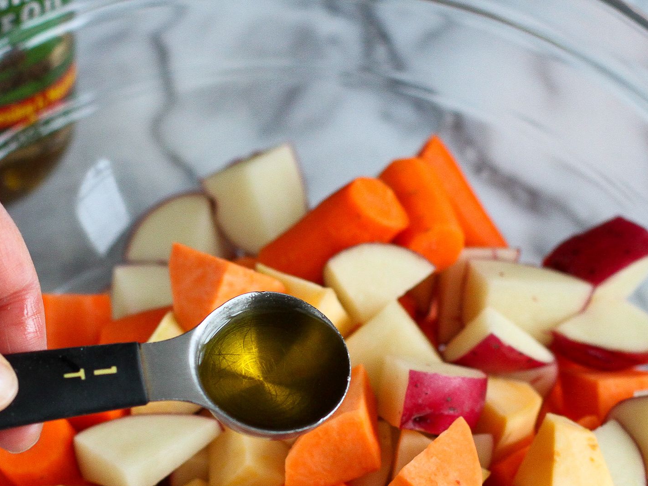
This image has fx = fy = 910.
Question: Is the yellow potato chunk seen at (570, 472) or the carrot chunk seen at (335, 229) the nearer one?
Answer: Checking the yellow potato chunk seen at (570, 472) against the carrot chunk seen at (335, 229), the one with less depth is the yellow potato chunk.

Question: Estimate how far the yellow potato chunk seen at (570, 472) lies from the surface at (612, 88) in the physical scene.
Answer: The surface at (612, 88) and the yellow potato chunk seen at (570, 472) sit about 17.2 centimeters from each other.

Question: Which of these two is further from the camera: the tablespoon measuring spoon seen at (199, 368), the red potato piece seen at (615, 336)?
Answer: Measured from the camera, the farther of the tablespoon measuring spoon seen at (199, 368) and the red potato piece seen at (615, 336) is the red potato piece.

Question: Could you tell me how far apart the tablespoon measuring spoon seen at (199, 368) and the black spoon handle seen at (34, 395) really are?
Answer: The vector from the tablespoon measuring spoon seen at (199, 368) to the black spoon handle seen at (34, 395) has a length of 4.8 centimeters.

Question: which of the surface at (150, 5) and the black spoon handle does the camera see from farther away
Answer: Of the surface at (150, 5) and the black spoon handle, the more remote from the camera is the surface at (150, 5).

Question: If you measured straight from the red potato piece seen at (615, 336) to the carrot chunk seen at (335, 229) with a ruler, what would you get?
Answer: Measured point to point, the red potato piece seen at (615, 336) and the carrot chunk seen at (335, 229) are 10.9 centimeters apart.

